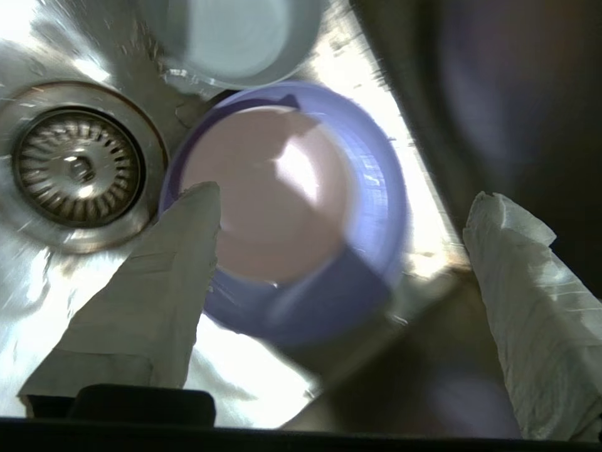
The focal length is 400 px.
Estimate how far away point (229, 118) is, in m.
0.310
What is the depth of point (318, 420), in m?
0.365
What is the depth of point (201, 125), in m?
0.297
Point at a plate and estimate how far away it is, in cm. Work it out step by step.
Location: (370, 213)
Opposite edges: (237, 332), (340, 95)
Apparent size = √((340 − 237)² + (332 − 95)²) = 258 px
Real size ≈ 21.0 cm
Depth = focal length × real size / apparent size = 400 × 21.0 / 258 = 32.6 cm
